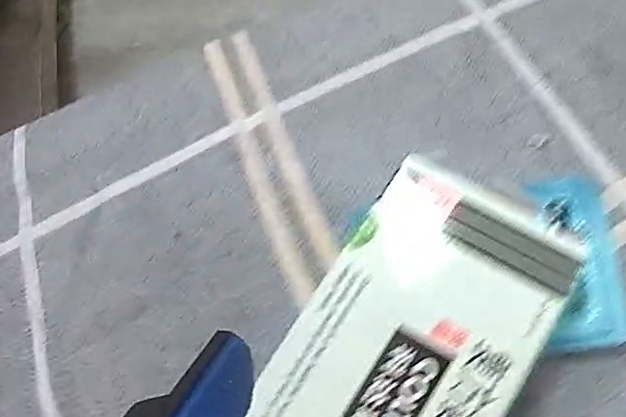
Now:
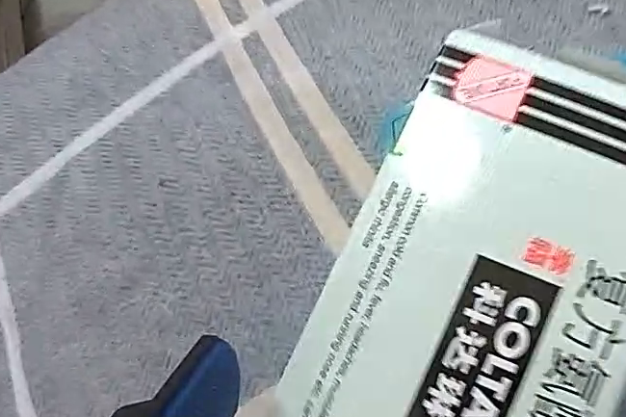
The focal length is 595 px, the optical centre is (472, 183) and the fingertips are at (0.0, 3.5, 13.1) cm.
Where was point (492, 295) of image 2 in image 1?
[404, 356]
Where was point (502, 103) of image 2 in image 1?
[435, 215]
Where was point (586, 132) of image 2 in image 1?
[493, 245]
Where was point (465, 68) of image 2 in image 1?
[414, 185]
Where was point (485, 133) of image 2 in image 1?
[418, 238]
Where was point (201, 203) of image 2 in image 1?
[205, 256]
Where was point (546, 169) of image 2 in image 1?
[458, 270]
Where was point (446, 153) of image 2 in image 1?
[387, 250]
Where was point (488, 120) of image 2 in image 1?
[422, 228]
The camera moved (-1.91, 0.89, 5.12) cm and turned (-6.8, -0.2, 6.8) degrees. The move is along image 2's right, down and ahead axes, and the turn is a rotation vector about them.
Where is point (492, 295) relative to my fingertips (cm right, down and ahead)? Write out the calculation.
Same point in image 1: (404, 356)
Lens distortion: small
Without the rotation = (404, 356) rotated by (6.8, 0.2, -6.8) degrees = (424, 288)
Parallax in x = 424 - 492 = -68 px
Pixels from centre = 424 - 472 = -48 px
Depth = (focal length * move right - pixels from centre * move ahead) / parallax = (595 * (-1.91) - (-48) * 5.12) / (-68) = (-1136.45 - (-245.76)) / (-68) = -890.69 / (-68) = 13.1 cm
Right of the camera = (x - centre x) * depth / focal length = (492 - 472) * 13.1 / 595 = 0.4 cm
Down from the camera = (y - centre y) * depth / focal length = (295 - 183) * 13.1 / 595 = 2.5 cm
Offset = (right, down, depth) - fingertips = (0.4, 2.5, 13.1) - (0.0, 3.5, 13.1) = (0.4, -1.0, 0.0) cm
Would closing now pinch that exact spot? yes
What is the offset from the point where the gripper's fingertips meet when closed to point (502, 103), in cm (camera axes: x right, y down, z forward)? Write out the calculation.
Same point in image 1: (435, 215)
Lens distortion: small
Without the rotation = (435, 215) rotated by (6.8, 0.2, -6.8) degrees = (437, 149)
Parallax in x = 437 - 502 = -65 px
Pixels from centre = 437 - 472 = -35 px
Depth = (focal length * move right - pixels from centre * move ahead) / parallax = (595 * (-1.91) - (-35) * 5.12) / (-65) = (-1136.45 - (-179.2)) / (-65) = -957.25 / (-65) = 14.7 cm
Right of the camera = (x - centre x) * depth / focal length = (502 - 472) * 14.7 / 595 = 0.7 cm
Down from the camera = (y - centre y) * depth / focal length = (103 - 183) * 14.7 / 595 = -2.0 cm
Offset = (right, down, depth) - fingertips = (0.7, -2.0, 14.7) - (0.0, 3.5, 13.1) = (0.7, -5.5, 1.6) cm
Would closing now pinch that exact spot? no
